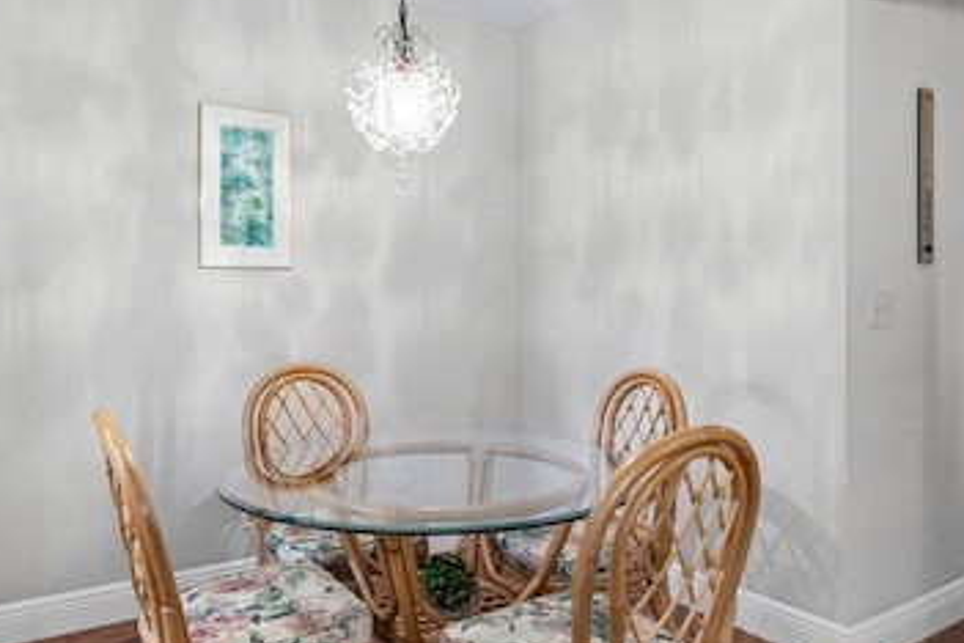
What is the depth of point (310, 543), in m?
2.529
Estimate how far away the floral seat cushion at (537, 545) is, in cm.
243.9
